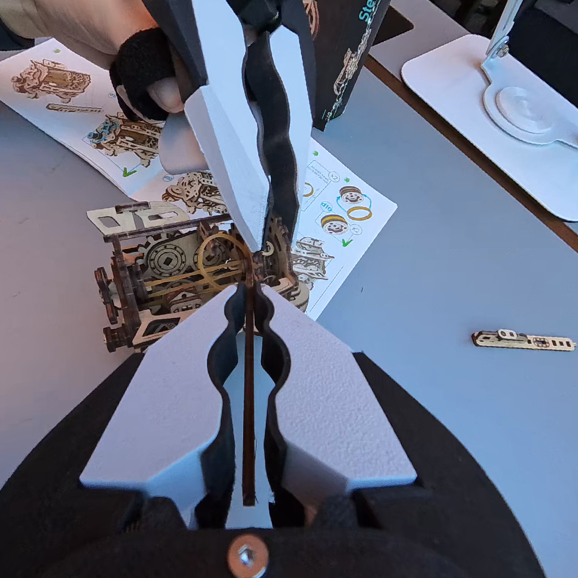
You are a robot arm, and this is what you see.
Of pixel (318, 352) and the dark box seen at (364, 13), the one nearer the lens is pixel (318, 352).
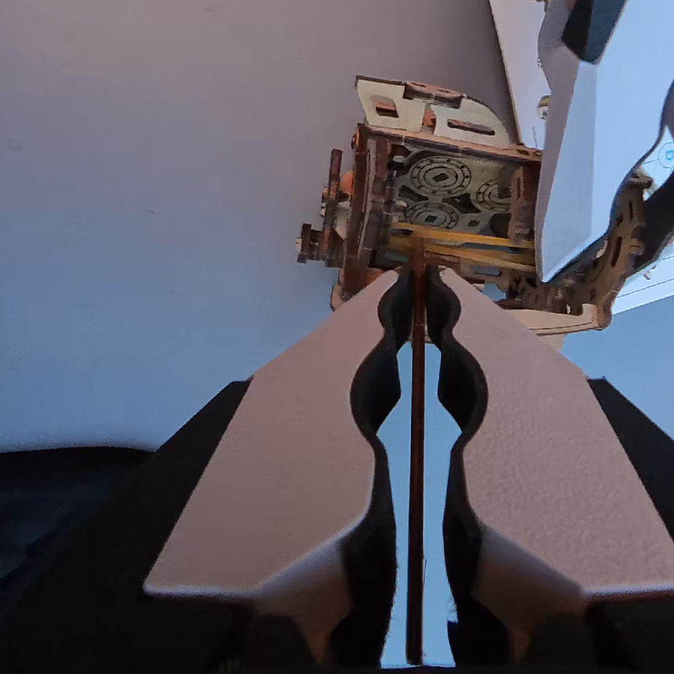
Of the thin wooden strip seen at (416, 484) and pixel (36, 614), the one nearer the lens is pixel (36, 614).
